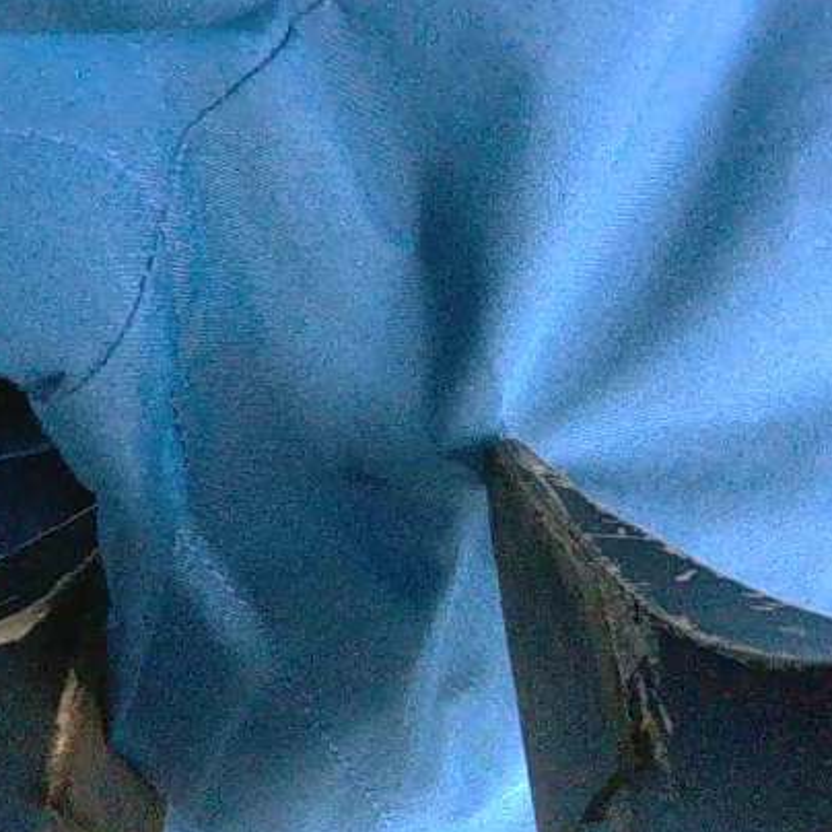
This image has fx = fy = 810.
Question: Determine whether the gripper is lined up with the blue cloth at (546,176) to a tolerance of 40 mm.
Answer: nope

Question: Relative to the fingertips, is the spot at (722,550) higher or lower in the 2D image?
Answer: lower

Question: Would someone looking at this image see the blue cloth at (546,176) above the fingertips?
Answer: yep

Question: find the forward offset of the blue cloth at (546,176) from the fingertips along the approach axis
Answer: roughly 25 mm

